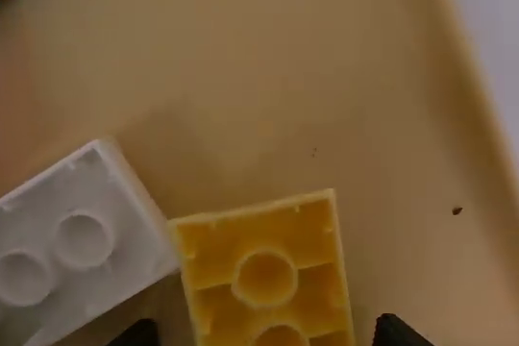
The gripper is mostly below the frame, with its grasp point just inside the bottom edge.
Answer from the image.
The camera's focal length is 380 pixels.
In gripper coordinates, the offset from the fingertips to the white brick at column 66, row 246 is 4.4 cm left, 2.8 cm up and 0.2 cm back.
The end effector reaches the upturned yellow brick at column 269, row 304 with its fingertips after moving 0.0 cm right, 1.8 cm up and 0.8 cm back.
